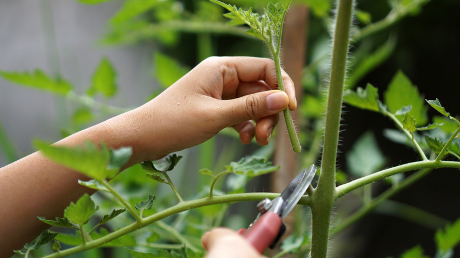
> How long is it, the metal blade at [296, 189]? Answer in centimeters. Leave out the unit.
5.5
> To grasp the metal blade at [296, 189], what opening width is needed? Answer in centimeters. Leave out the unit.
1.6
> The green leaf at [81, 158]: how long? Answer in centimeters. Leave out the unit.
6.3
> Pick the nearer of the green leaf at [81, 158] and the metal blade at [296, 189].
green leaf
